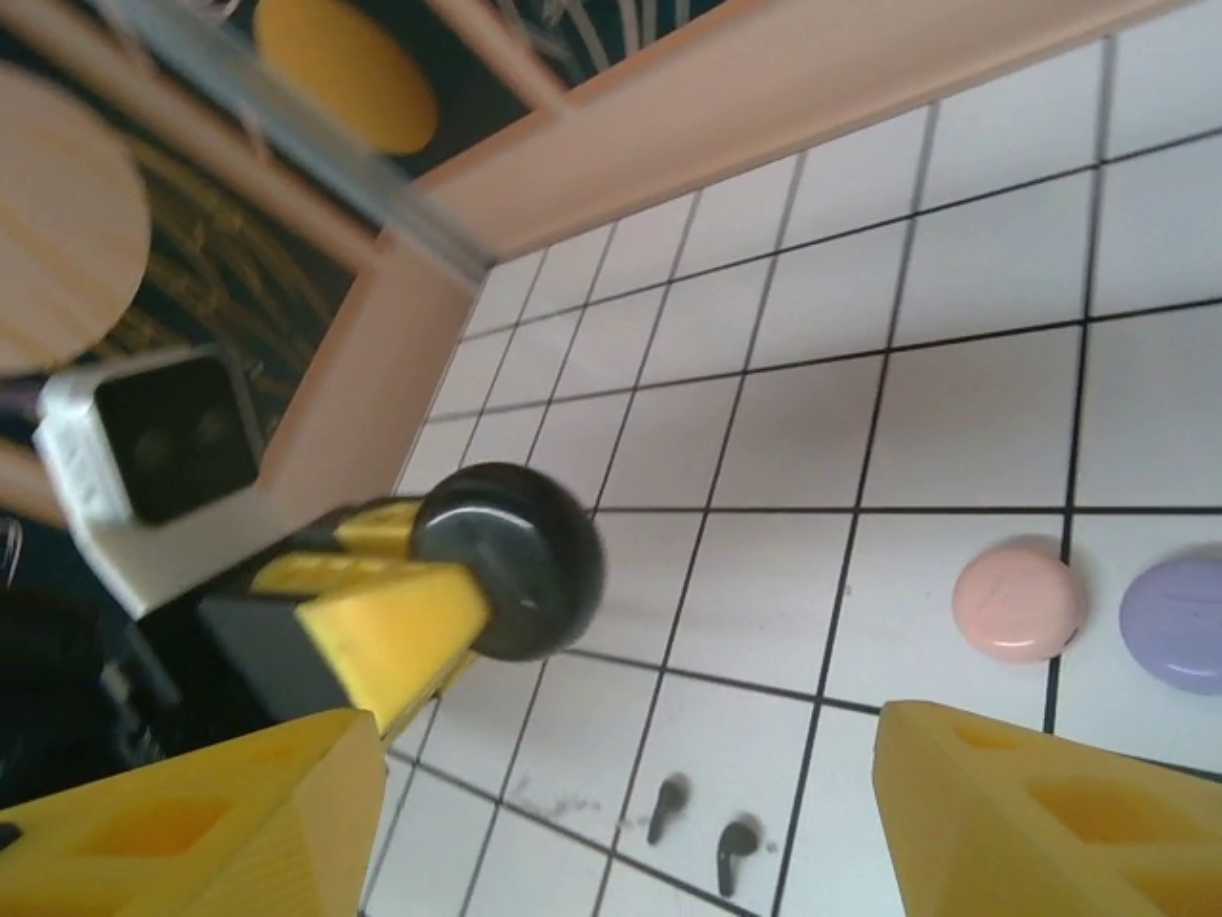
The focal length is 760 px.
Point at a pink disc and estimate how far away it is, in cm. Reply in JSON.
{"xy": [1018, 598], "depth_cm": 30.6}
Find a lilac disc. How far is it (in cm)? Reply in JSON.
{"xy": [1175, 618], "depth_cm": 26.8}
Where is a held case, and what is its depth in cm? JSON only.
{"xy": [512, 556], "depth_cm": 16.6}
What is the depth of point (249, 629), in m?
0.177
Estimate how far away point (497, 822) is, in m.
0.463
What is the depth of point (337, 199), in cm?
80.2
